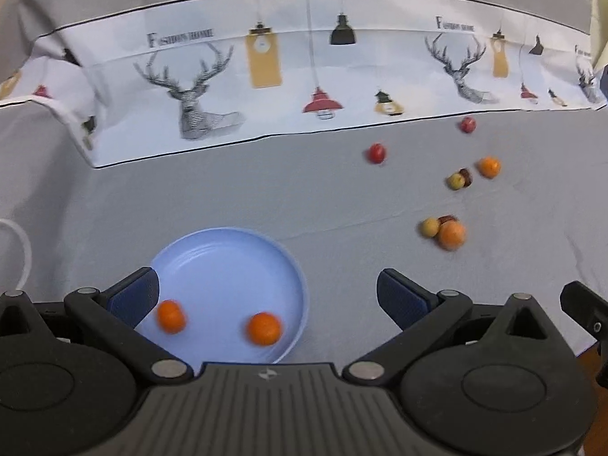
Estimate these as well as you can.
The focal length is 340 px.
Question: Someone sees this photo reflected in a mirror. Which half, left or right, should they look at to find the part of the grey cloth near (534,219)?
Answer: Left

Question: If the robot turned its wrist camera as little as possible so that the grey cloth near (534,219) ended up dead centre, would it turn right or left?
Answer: Right

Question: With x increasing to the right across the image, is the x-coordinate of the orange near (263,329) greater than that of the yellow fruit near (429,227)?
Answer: No

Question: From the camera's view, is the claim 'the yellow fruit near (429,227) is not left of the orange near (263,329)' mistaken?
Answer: No

